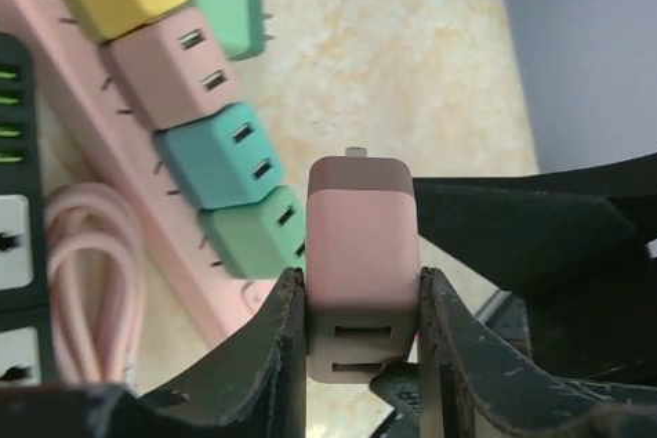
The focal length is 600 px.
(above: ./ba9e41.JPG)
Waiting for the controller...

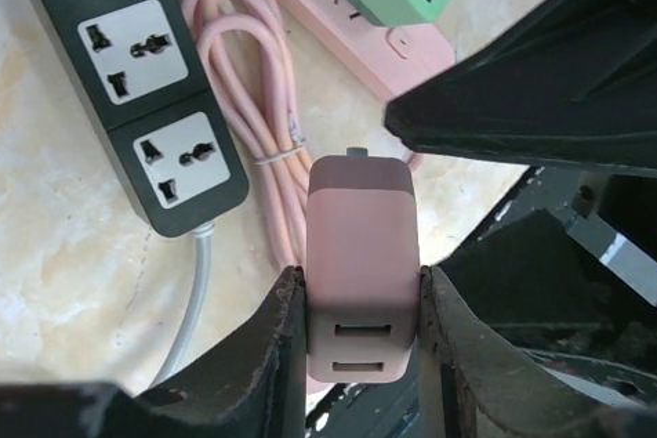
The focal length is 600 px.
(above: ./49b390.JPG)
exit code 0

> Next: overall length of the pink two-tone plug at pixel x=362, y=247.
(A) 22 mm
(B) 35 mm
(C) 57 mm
(C)
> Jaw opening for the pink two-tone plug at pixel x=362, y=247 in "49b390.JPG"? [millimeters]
25 mm
